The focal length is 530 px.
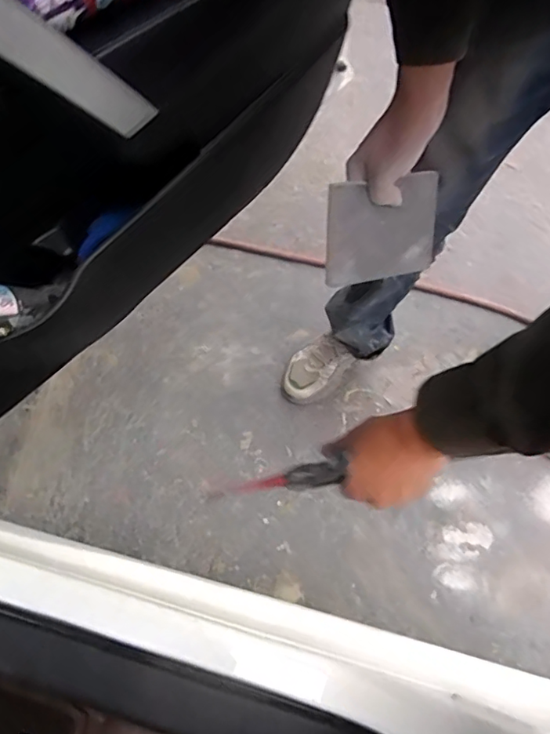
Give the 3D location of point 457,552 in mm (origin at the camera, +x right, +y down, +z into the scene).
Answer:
(340, 346, 984)

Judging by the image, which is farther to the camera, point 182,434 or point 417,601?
point 182,434

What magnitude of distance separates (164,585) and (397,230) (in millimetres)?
569

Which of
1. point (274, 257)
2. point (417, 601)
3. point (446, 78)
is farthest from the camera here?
point (274, 257)

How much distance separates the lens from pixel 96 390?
1.110 metres

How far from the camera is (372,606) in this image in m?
0.957

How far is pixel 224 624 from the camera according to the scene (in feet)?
2.357

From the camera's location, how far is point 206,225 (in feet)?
2.436

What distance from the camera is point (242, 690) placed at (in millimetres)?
603

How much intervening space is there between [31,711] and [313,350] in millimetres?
711

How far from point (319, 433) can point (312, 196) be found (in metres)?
0.579

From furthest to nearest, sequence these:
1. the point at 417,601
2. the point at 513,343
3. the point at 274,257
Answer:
the point at 274,257, the point at 417,601, the point at 513,343

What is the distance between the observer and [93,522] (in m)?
1.016

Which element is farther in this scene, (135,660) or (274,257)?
(274,257)

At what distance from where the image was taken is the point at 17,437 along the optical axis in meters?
1.032

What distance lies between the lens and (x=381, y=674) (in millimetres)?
642

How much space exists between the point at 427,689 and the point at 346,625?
5.07 inches

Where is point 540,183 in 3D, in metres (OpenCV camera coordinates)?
(0.613, -0.423, 1.215)

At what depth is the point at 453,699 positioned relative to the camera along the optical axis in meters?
0.589

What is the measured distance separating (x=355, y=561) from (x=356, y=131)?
106.5 centimetres

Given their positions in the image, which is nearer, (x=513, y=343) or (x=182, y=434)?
(x=513, y=343)

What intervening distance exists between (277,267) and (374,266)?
0.692 m

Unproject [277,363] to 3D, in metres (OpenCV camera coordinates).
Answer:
(0.006, -0.008, 1.136)
